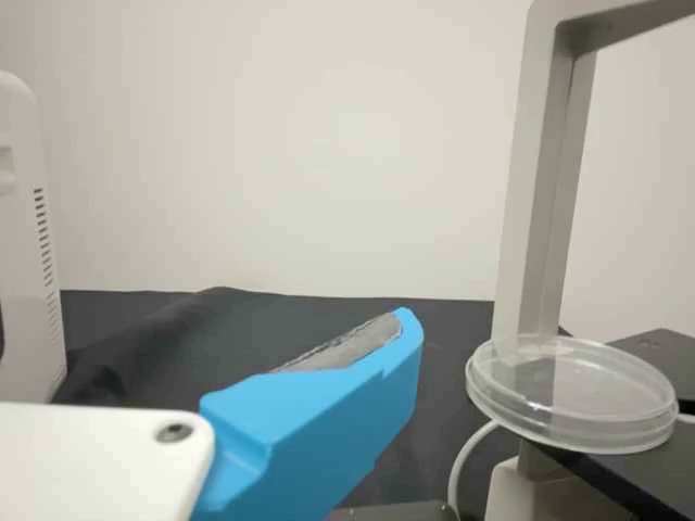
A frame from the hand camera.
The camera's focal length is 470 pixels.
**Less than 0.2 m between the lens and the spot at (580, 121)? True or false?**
false

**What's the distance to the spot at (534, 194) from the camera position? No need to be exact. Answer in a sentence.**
It's about 0.30 m away.

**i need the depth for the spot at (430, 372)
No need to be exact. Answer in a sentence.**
The spot at (430, 372) sits about 0.65 m away.

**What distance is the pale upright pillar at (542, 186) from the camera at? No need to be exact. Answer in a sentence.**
Its depth is about 0.30 m.

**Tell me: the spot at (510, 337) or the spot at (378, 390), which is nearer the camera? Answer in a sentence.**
The spot at (378, 390) is in front.

